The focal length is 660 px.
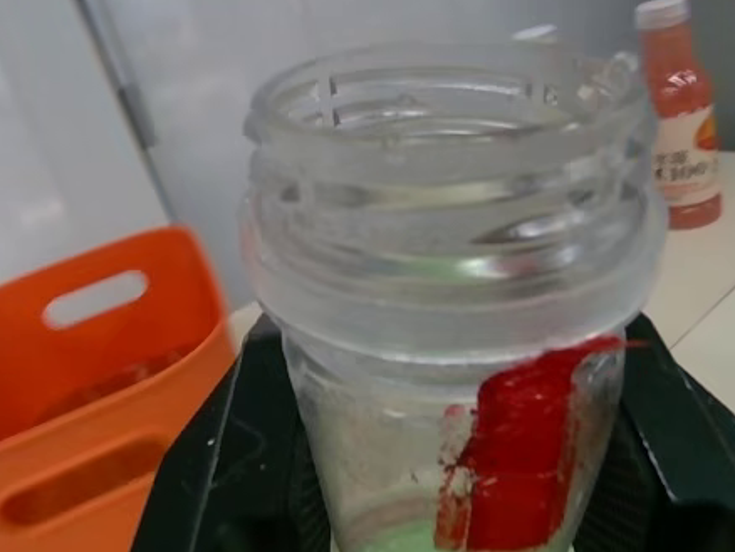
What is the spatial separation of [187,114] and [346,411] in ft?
2.222

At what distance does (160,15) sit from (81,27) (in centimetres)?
8.7

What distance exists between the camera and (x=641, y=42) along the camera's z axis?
1.837 ft

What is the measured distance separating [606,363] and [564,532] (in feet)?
0.057

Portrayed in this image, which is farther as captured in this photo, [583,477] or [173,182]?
[173,182]

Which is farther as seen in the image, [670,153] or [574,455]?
[670,153]

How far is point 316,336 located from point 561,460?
0.025 m

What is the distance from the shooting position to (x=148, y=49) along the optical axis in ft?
2.160

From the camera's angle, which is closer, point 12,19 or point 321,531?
point 321,531

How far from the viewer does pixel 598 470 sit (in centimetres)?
6.6

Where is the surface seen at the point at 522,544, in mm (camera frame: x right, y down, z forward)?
(14, 25, 62)

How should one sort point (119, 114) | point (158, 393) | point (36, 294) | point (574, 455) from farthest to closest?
1. point (119, 114)
2. point (36, 294)
3. point (158, 393)
4. point (574, 455)

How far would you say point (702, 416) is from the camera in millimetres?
63

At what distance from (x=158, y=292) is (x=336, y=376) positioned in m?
0.473

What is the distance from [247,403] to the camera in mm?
66

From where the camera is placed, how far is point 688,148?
56.2 cm

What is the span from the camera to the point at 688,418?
0.205 ft

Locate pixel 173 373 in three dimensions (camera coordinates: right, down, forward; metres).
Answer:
(-0.089, 0.044, 0.304)

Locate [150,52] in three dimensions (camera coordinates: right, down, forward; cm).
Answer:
(-22.2, -22.8, 66.0)

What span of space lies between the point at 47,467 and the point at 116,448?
0.099 ft

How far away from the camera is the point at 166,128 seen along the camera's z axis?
682mm

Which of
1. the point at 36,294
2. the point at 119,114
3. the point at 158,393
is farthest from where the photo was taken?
the point at 119,114

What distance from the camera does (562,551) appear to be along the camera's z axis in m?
0.066
